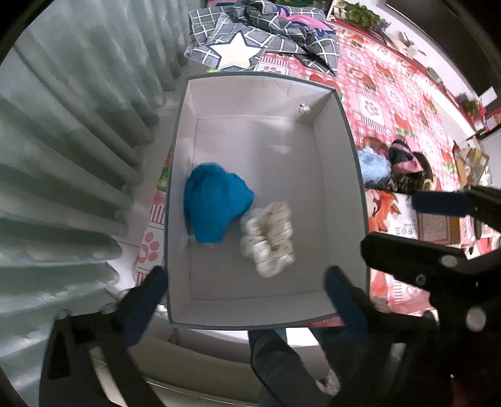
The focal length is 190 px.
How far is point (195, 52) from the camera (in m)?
0.293
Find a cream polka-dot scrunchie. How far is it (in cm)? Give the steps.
Pixel: (269, 241)
Opposite edges: (264, 207), (269, 277)
Span in the image = √((269 − 264)² + (277 − 207)²) = 70 px
Actual span ≈ 8.8 cm
Distance = focal length × actual span ÷ span in the image = 190 × 8.8 ÷ 70 = 23.9 cm
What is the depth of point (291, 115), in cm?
28.3
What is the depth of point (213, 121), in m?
0.285
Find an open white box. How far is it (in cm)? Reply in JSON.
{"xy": [341, 175], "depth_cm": 22.2}
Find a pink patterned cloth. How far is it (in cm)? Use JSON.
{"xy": [388, 103], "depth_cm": 34.2}
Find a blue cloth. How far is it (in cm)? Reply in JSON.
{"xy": [216, 203], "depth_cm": 21.5}
